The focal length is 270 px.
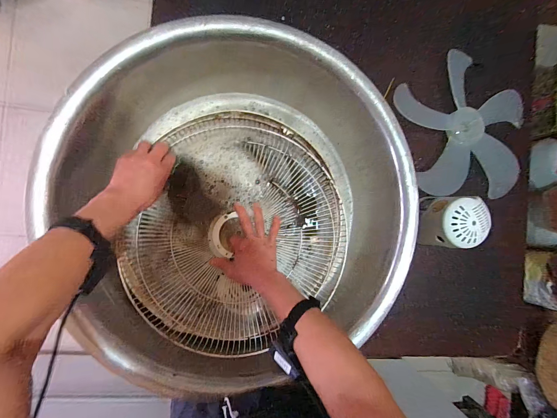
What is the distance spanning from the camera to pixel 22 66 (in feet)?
4.011

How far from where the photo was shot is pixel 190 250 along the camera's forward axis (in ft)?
1.866

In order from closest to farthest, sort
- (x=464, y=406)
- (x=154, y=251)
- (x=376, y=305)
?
(x=376, y=305), (x=154, y=251), (x=464, y=406)

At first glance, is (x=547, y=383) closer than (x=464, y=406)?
Yes

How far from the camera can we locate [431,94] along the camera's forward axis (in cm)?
64.0

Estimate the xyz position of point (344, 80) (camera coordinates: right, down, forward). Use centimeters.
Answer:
(11.7, -23.0, 48.3)

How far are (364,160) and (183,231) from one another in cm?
40.9

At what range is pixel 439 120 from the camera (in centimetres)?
65.0

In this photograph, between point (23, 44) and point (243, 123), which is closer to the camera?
point (243, 123)

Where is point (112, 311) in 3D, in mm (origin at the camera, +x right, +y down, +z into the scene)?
(-299, 184, 485)

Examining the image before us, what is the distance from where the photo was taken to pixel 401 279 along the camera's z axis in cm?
46.6

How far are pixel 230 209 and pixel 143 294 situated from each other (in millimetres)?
236

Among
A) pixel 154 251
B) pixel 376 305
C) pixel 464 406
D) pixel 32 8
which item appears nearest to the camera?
pixel 376 305

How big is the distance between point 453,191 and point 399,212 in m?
0.243

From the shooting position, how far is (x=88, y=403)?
0.798 metres

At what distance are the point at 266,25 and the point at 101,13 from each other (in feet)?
4.289

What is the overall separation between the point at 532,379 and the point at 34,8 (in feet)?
8.304

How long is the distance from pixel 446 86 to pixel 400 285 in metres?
0.486

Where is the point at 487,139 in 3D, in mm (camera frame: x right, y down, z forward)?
(512, -171, 661)

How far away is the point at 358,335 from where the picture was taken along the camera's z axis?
0.479 m

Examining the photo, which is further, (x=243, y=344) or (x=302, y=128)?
(x=302, y=128)

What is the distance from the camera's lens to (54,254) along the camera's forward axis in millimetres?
309

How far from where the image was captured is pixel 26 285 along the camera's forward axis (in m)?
0.276
